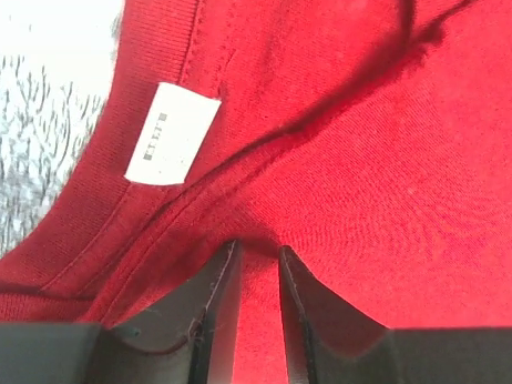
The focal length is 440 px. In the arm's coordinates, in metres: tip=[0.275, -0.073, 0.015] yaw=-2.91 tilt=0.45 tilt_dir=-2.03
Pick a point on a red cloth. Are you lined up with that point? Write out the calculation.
Red cloth: at (417, 130)
Spot straight below the gripper: (255, 252)
Gap right in the picture ≈ 0.054 m
Gap up in the picture ≈ 0.039 m
Picture right, in the arm's axes = (cos(yaw), sin(yaw)) = (cos(-2.91), sin(-2.91)) = (-0.973, -0.230)
Picture up, in the arm's axes = (-sin(yaw), cos(yaw)) = (0.230, -0.973)
Move = gap right × picture right + gap up × picture up = 0.054 × (-0.973, -0.230) + 0.039 × (0.230, -0.973) = (-0.044, -0.050) m
Goal = tip + move = (0.275, -0.073) + (-0.044, -0.050) = (0.231, -0.123) m
Length of the move = √((-0.044)² + (-0.050)²) = 0.067 m
Lined up (within 0.02 m)? 0.067 ≥ 0.02, so no
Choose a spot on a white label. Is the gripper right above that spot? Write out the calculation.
White label: at (181, 115)
Spot straight below the gripper: (255, 252)
Gap right in the picture ≈ -0.021 m
Gap up in the picture ≈ 0.051 m
Picture right, in the arm's axes = (cos(yaw), sin(yaw)) = (cos(-2.91), sin(-2.91)) = (-0.973, -0.230)
Picture up, in the arm's axes = (-sin(yaw), cos(yaw)) = (0.230, -0.973)
Move = gap right × picture right + gap up × picture up = -0.021 × (-0.973, -0.230) + 0.051 × (0.230, -0.973) = (0.032, -0.045) m
Goal = tip + move = (0.275, -0.073) + (0.032, -0.045) = (0.307, -0.118) m
Length of the move = √(0.032² + (-0.045)²) = 0.055 m
Lined up (within 0.02 m)? 0.055 ≥ 0.02, so no
